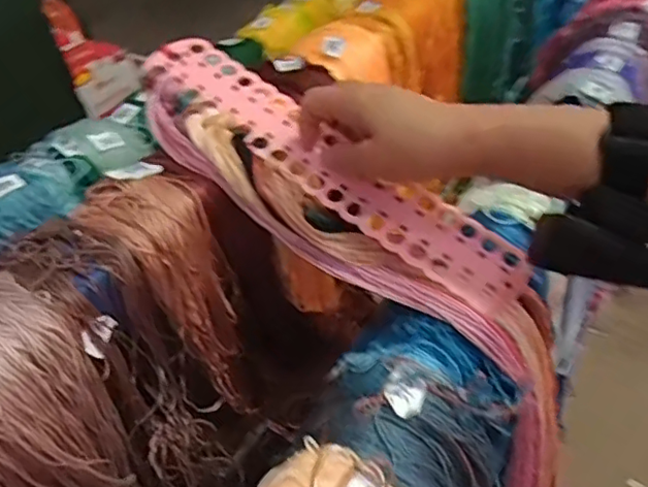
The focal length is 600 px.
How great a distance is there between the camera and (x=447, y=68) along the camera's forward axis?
1.952 ft

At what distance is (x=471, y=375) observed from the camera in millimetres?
327

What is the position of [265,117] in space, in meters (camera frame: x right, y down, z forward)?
(-0.039, -0.085, 0.406)

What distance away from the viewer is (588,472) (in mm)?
1406

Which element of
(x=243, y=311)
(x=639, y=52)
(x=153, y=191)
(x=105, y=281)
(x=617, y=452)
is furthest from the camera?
(x=617, y=452)

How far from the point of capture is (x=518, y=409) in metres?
0.330

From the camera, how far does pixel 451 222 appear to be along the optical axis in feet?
1.250

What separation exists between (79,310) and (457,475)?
0.210m

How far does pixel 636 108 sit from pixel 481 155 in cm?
7.9

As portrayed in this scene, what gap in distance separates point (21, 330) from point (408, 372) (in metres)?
0.191

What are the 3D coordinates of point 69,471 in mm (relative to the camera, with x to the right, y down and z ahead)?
(-128, 115, 303)

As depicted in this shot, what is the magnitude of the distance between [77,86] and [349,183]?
0.814m

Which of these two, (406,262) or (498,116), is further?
(406,262)

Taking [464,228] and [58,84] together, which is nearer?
[464,228]

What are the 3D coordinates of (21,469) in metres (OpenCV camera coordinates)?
(-0.145, 0.109, 0.289)

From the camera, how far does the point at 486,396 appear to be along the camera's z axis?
1.075 ft

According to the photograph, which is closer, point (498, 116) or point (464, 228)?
point (498, 116)

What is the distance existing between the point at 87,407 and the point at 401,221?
0.209 metres

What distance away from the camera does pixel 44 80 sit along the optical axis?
3.070 ft

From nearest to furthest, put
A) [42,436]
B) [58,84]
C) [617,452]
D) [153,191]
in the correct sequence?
[42,436] < [153,191] < [58,84] < [617,452]

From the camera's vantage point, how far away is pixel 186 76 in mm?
415

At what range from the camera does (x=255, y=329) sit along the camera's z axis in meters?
0.441

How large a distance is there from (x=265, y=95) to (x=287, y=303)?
152mm
